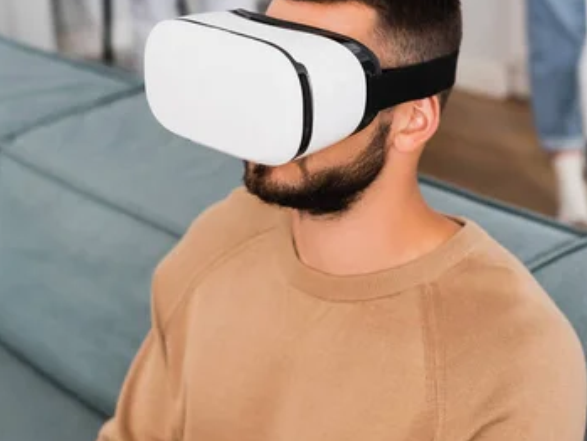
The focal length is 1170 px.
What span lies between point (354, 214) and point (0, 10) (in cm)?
275

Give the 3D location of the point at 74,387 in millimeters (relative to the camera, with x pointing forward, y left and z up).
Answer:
(1567, 290, -222)

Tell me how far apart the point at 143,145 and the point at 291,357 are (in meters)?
0.66

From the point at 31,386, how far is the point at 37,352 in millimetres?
46

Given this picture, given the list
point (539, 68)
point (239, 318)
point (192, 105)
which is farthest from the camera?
point (539, 68)

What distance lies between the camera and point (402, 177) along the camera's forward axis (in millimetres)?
974

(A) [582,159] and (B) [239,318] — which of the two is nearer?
(B) [239,318]

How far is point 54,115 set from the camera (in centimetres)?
174

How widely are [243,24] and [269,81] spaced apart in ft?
0.26

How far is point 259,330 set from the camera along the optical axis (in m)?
1.04

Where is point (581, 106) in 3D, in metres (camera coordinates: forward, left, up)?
(2.50, -0.62, 0.24)

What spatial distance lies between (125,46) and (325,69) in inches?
135

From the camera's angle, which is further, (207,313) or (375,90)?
(207,313)

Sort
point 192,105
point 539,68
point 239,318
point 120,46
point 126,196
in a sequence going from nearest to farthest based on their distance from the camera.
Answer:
point 192,105, point 239,318, point 126,196, point 539,68, point 120,46

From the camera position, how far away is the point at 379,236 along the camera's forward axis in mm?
972

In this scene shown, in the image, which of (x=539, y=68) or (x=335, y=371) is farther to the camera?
(x=539, y=68)

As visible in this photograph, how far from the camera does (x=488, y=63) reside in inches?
145

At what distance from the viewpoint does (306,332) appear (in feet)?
3.30

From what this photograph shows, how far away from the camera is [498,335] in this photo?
90 centimetres

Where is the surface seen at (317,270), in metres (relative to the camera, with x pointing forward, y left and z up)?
(1.02, -0.02, -0.04)

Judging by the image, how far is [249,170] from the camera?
0.96 metres

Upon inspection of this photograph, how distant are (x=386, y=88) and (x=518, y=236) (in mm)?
382

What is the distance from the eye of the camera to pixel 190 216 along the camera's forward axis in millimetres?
1442
